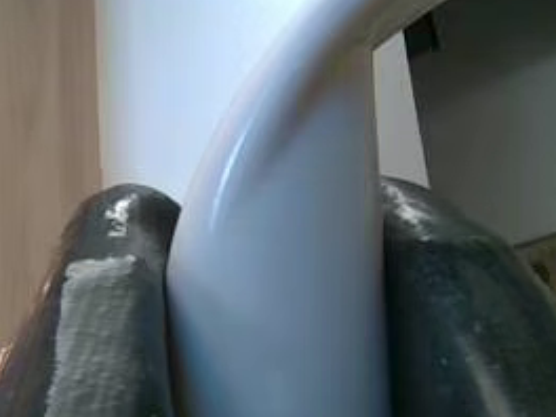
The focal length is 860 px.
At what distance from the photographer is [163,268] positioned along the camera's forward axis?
7.7cm

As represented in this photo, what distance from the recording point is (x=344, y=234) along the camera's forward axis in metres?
0.073

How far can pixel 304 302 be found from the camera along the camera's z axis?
0.072 meters

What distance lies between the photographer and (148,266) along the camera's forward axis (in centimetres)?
7.5

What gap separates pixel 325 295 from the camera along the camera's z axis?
0.237ft

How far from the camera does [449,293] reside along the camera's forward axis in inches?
2.76

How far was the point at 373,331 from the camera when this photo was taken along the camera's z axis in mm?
74

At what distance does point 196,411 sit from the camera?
74 mm

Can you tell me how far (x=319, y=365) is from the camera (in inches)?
2.84
